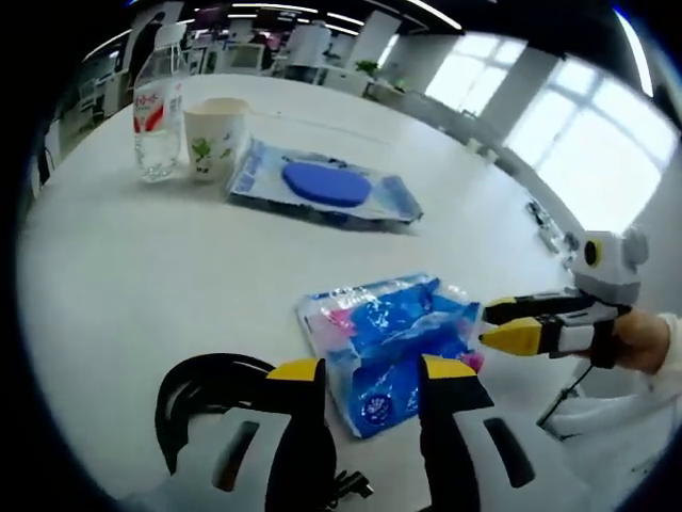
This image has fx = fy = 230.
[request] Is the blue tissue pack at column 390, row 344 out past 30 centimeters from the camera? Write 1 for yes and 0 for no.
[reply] 0
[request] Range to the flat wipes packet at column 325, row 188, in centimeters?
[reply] roughly 23.7 centimeters
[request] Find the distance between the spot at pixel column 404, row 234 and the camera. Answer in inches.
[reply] roughly 10.3 inches
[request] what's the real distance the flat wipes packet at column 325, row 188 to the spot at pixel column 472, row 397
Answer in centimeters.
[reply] roughly 23.1 centimeters
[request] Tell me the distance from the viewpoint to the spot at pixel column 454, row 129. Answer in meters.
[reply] roughly 1.831 meters
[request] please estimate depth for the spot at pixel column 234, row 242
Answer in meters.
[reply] roughly 0.164 meters
